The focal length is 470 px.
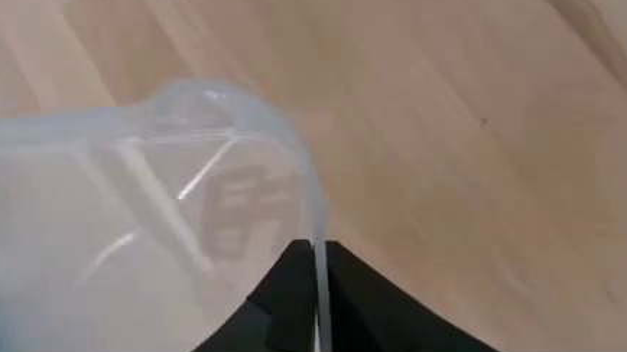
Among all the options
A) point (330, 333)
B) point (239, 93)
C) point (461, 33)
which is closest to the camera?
point (330, 333)

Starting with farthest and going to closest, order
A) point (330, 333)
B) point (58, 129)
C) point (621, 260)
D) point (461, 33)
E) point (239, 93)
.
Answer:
point (58, 129)
point (239, 93)
point (461, 33)
point (621, 260)
point (330, 333)

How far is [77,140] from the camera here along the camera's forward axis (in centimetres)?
26.1

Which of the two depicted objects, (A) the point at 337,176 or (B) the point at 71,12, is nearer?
(A) the point at 337,176

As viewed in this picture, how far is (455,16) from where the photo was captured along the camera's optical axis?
0.20 m

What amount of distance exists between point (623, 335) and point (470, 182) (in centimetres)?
7.7

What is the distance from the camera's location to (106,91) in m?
0.26

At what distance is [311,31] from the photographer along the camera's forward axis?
222mm

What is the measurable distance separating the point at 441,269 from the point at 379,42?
4.02 inches

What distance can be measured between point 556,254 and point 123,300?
0.21 m

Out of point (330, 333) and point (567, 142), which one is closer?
point (330, 333)

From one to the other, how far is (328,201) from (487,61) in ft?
0.29

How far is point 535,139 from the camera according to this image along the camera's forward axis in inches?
7.51

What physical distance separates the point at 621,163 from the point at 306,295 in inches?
6.17

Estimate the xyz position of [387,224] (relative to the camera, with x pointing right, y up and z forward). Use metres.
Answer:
(0.032, -0.021, 0.208)

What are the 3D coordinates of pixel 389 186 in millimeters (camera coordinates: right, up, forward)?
(33, -5, 208)

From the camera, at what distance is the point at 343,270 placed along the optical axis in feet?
0.29

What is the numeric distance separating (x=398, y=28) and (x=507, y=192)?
0.08 m

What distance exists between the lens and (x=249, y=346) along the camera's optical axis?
60mm

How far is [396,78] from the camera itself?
209 millimetres

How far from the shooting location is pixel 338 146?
0.22 m

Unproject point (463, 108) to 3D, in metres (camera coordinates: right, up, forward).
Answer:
(0.061, 0.028, 0.200)
